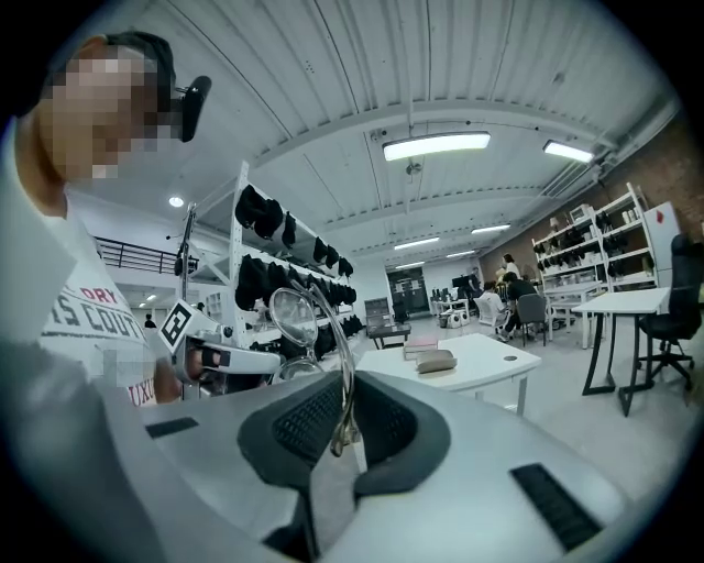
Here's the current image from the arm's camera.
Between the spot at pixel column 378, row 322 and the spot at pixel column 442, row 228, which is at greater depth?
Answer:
the spot at pixel column 378, row 322
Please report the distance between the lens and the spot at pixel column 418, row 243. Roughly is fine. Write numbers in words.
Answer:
thirteen feet
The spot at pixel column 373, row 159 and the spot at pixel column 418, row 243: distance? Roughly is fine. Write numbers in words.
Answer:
nine feet
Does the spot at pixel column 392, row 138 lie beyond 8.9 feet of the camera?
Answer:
no
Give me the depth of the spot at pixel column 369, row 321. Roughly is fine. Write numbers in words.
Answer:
seventeen feet
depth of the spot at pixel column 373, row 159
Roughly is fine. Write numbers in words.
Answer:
six feet
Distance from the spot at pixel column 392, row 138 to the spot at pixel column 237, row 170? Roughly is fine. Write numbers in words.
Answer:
six feet
